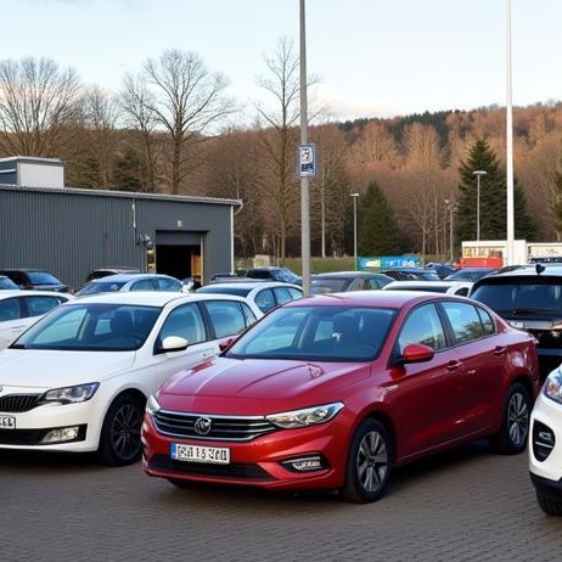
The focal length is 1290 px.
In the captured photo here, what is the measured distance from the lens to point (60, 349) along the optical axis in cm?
1228

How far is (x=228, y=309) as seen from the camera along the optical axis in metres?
13.6

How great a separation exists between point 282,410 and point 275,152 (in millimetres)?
62830

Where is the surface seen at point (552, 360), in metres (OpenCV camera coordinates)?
(3.21, 0.94, 15.39)

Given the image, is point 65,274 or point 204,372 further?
point 65,274

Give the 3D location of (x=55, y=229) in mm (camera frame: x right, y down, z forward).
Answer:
(-7532, -1721, 43026)

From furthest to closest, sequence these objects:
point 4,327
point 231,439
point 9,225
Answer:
1. point 9,225
2. point 4,327
3. point 231,439

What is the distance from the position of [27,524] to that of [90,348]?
3346 millimetres

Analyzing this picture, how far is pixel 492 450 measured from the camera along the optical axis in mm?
12695

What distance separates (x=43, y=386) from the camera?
1127 centimetres

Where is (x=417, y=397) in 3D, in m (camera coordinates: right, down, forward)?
(1.10, 0.94, 10.44)

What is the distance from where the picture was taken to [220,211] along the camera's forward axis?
167 feet

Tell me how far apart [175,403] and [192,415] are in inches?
10.3

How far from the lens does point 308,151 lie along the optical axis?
80.2ft

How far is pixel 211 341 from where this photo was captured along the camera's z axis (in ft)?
42.8

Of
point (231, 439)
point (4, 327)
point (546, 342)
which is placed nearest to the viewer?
point (231, 439)

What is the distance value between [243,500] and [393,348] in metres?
1.70

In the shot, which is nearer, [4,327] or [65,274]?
[4,327]

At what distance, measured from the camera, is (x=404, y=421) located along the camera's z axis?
33.6ft

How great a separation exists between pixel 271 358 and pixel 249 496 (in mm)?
1137

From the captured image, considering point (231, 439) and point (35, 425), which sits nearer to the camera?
point (231, 439)

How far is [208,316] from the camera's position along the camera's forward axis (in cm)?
1324

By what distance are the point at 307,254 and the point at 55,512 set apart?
17283 millimetres
